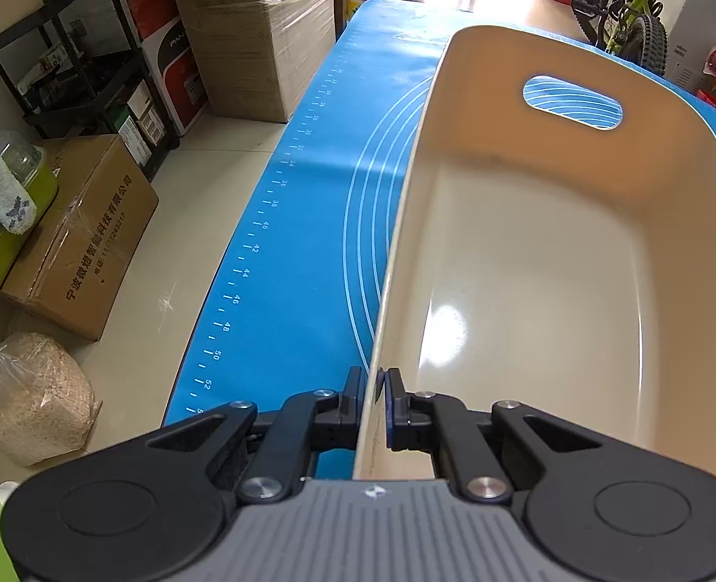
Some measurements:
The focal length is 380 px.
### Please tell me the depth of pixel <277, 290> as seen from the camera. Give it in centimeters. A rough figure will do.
Depth: 25 centimeters.

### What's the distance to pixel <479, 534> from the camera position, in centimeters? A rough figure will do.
Maybe 5 centimeters.

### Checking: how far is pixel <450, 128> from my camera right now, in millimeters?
Its depth is about 256 millimeters.

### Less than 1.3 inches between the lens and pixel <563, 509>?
no

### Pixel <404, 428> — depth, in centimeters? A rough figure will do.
Maybe 9 centimeters.

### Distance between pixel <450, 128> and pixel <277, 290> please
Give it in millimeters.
Roughly 167 millimeters in a straight line.

